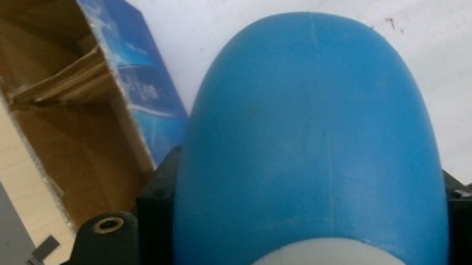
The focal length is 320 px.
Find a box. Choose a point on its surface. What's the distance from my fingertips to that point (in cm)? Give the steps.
Where the fingertips would meet: pixel (286, 161), depth ≈ 11.4 cm
Box: pixel (113, 106), depth ≈ 43.8 cm
Ahead = object depth − fingertip depth = 43.8 − 11.4 = 32.4 cm
Right of the fingertips ≈ -20.7 cm
Down from the fingertips ≈ -5.3 cm
Straight-line distance = √(ahead² + right² + down²) = √(32.4² + (-20.7)² + (-5.3)²) = 38.8 cm
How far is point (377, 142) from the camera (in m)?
0.07
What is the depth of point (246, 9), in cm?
42.1
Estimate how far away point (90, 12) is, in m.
0.27
